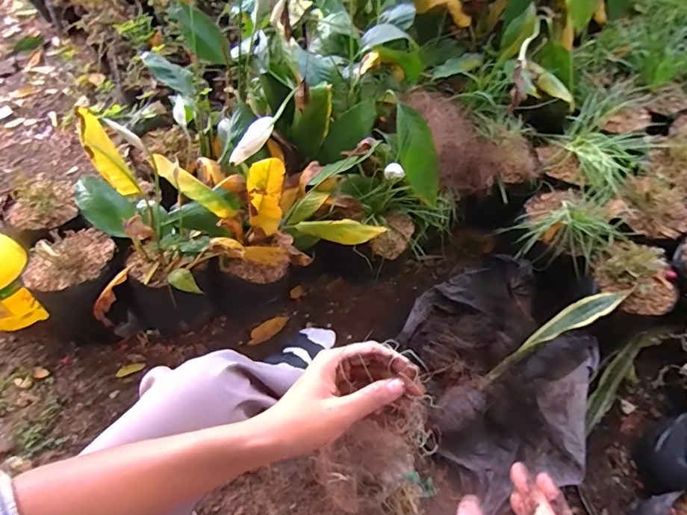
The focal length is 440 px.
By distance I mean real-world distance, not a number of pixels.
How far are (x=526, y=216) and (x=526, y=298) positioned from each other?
0.560ft

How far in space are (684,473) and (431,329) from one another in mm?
441

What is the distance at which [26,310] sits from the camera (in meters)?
0.835

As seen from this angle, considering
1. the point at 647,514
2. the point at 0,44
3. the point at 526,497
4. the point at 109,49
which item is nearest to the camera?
the point at 526,497

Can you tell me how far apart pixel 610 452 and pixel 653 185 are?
50.3 centimetres

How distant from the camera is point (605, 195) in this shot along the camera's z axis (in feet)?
2.641

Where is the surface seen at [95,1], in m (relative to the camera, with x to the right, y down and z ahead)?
(-0.708, -0.729, 1.241)

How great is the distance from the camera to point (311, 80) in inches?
31.81

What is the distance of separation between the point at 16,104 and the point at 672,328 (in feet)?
5.587

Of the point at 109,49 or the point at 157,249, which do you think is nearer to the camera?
the point at 157,249

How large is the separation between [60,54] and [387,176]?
1.242m

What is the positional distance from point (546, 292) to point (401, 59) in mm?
539

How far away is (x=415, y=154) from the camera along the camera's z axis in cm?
72.3

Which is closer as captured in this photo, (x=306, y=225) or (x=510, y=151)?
(x=306, y=225)

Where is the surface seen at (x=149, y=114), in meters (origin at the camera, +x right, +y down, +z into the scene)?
(-0.494, -0.364, 1.109)

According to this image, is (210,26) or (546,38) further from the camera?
(546,38)

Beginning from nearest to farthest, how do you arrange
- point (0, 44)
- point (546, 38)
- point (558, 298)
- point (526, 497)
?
point (526, 497) < point (558, 298) < point (546, 38) < point (0, 44)

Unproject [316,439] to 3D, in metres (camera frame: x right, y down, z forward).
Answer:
(-0.020, 0.134, 0.321)

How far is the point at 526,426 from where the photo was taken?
78.6 cm

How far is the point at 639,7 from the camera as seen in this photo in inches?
40.93

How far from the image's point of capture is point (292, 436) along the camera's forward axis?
0.319 metres

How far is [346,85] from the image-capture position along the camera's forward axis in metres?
0.800

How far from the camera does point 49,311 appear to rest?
0.875 meters
